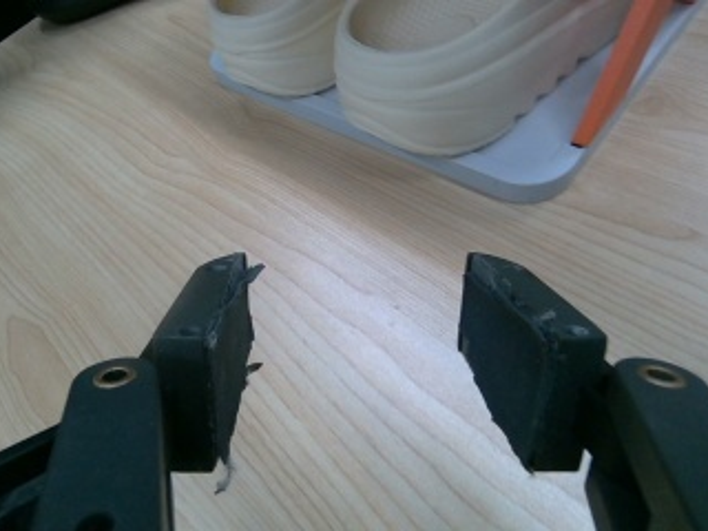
From the viewpoint of this photo, point (507, 498) is 159 millimetres away.
Between the cream shoes at (425, 67) and point (34, 408), the distance is 228 millimetres.
From where the picture was taken, the cream shoes at (425, 67) is about 188 millimetres away.
The camera is separated from point (118, 224) by 265 millimetres.
Point (105, 213) is farther from the camera than point (368, 78) by 72 millimetres.
